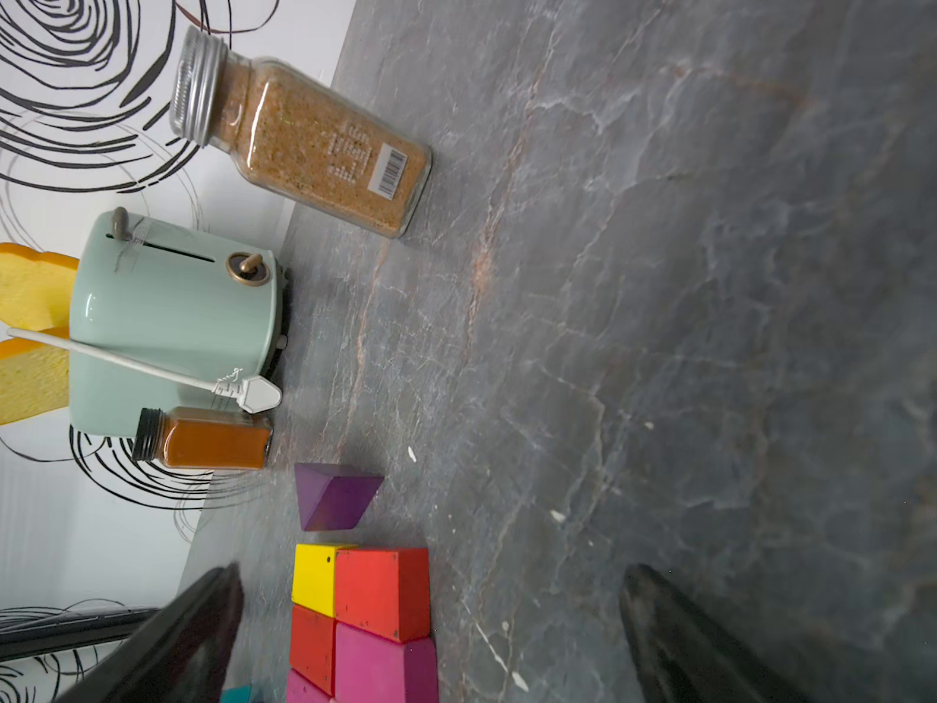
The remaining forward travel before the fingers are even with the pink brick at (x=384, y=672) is 2 centimetres.
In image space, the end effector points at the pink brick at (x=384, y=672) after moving down.
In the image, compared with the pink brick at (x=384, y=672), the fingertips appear higher.
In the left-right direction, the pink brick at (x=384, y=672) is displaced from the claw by 2 centimetres to the left.
